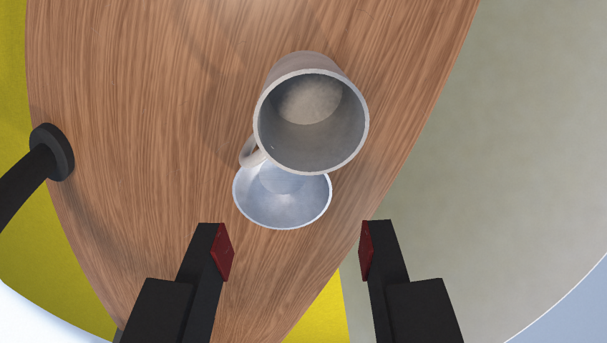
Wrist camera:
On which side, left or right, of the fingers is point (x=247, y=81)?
For point (x=247, y=81), it's left.
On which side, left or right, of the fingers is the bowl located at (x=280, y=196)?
For the bowl located at (x=280, y=196), it's left.
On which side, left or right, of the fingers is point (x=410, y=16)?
For point (x=410, y=16), it's right.
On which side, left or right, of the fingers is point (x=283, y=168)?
For point (x=283, y=168), it's left.
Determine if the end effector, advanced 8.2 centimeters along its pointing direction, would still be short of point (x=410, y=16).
Yes.
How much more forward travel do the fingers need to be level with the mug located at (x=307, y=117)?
165 millimeters along the approach axis.
